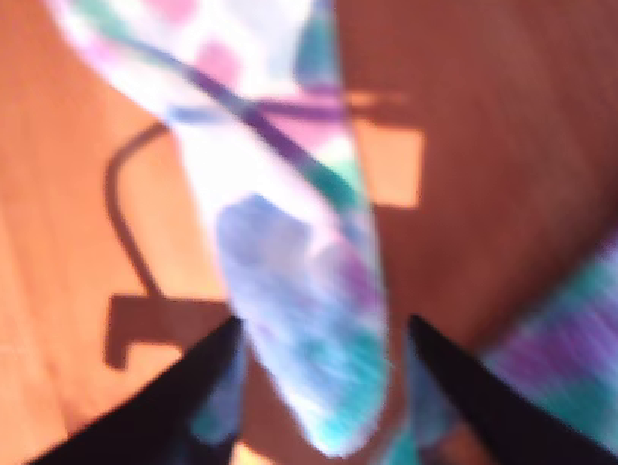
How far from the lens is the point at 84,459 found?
8.4 cm

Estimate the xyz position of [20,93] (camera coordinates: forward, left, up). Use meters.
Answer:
(0.200, 0.084, 0.041)

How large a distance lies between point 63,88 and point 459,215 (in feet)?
0.384

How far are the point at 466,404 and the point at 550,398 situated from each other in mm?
77

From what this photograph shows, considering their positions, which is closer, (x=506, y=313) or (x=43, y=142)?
(x=506, y=313)

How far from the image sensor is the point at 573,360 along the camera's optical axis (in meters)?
0.163

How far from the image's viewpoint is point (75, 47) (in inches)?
7.72

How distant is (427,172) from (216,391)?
91 mm

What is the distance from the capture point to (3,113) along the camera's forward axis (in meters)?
0.201

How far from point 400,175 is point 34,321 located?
0.110 metres

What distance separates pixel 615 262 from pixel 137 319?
0.123m

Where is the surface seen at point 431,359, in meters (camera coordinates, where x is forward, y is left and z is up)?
(0.112, -0.020, -0.020)

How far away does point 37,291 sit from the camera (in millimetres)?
198

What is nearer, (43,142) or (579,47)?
(579,47)

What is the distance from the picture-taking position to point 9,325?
0.199 meters

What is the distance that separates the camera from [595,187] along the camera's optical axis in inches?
6.59

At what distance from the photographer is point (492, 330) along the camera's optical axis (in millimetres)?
172

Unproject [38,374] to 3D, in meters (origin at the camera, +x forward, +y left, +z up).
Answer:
(0.197, 0.075, -0.039)

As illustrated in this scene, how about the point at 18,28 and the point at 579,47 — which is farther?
the point at 18,28

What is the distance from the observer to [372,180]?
0.586 ft
